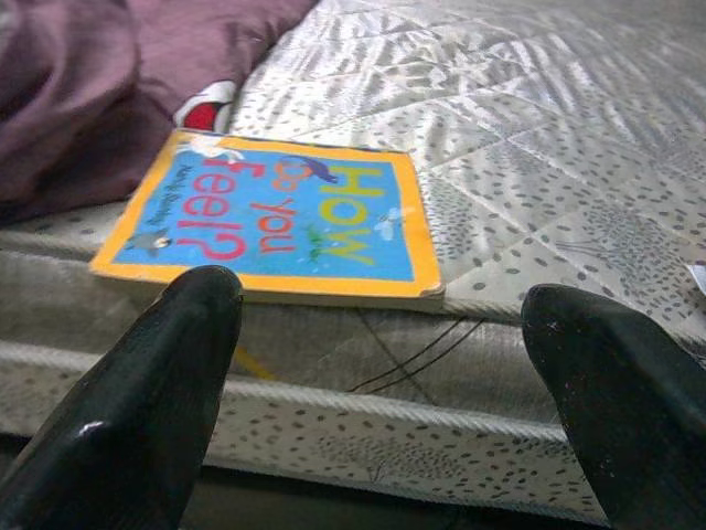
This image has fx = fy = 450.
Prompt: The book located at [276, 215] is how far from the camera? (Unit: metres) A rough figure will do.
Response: 0.29 m

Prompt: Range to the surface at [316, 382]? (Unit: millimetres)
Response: 269 mm

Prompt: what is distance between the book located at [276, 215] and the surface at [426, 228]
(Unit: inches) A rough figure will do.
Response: 4 in

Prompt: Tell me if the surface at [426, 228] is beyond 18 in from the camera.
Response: No

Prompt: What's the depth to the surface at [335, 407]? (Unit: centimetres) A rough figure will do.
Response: 27 cm

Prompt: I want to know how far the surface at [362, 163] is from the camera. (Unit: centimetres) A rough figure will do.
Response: 35 cm

